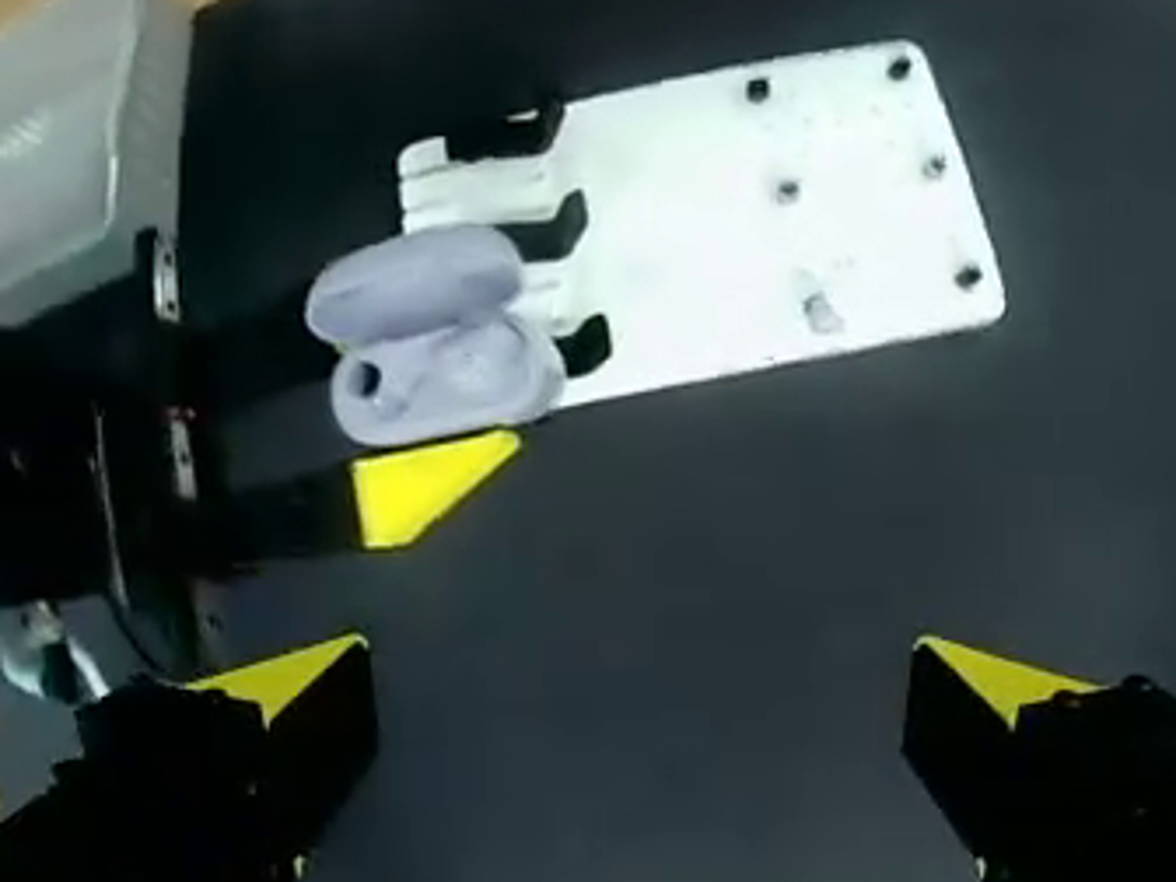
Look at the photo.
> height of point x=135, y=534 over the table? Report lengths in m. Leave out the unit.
0.21
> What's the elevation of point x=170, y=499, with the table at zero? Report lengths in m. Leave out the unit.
0.20
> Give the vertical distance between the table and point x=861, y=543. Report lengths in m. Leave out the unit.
0.00
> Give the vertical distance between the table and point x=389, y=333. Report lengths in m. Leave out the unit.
0.21
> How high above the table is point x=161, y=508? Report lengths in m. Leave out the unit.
0.21
